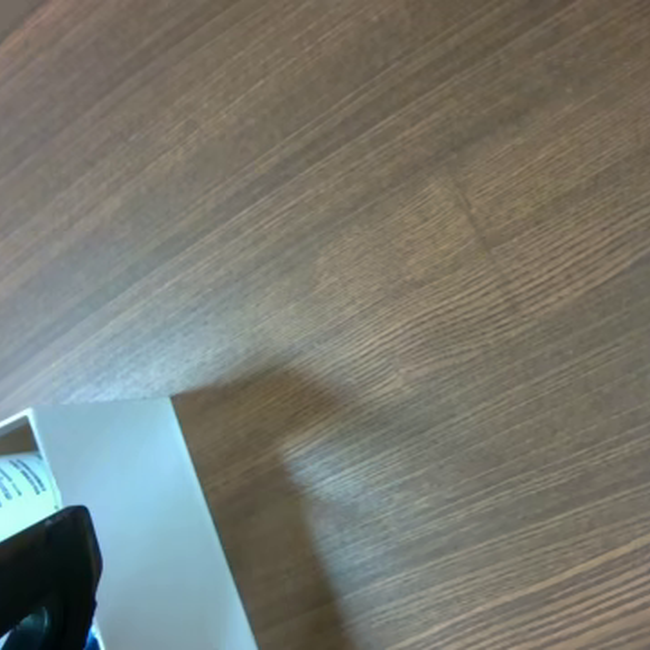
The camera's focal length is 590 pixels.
The box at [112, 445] sits on which side of the fingers, left or right? Answer: left
Range to the box? (in centimeters) Round it. Number only. Answer: 32
